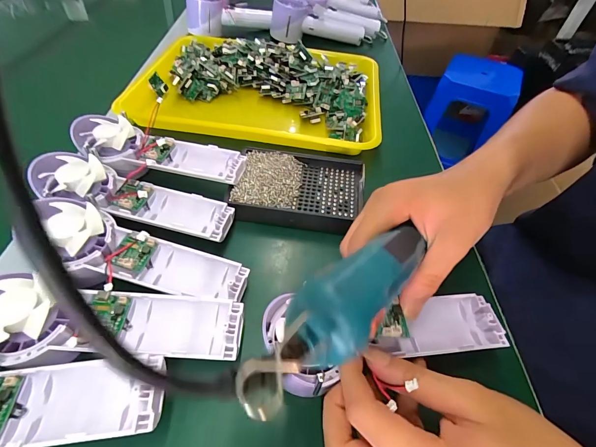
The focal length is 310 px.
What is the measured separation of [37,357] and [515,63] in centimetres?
157.9

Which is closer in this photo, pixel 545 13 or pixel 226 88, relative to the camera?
pixel 226 88

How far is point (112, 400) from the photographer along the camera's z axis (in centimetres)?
18.8

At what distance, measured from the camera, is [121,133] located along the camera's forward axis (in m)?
0.320

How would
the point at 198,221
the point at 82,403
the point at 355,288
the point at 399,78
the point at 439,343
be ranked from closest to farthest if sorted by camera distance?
the point at 355,288 < the point at 82,403 < the point at 439,343 < the point at 198,221 < the point at 399,78

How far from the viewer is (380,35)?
633 mm

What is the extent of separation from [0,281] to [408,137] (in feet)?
2.631

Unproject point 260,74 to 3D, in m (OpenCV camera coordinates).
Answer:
(-0.055, -0.219, 0.462)

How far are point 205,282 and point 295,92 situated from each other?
0.300 metres

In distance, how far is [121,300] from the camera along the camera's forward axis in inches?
8.84

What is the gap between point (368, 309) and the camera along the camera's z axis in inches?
5.20

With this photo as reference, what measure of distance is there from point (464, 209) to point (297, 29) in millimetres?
497

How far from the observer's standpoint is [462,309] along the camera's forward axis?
0.250 m

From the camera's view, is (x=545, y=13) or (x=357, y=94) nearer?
(x=357, y=94)

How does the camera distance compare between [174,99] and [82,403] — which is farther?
[174,99]

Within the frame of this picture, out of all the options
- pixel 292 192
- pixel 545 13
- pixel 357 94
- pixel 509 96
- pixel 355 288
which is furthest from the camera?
pixel 545 13

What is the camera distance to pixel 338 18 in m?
0.597

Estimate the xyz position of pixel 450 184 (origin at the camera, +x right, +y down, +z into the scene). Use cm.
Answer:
(11.6, -3.0, 23.9)

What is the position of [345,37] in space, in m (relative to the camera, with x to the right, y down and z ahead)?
(0.090, -0.350, 0.592)

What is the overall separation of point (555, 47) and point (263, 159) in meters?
1.387

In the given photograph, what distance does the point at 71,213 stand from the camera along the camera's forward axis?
0.251 metres

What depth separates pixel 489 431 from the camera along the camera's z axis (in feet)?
0.516

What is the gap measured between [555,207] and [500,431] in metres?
0.267
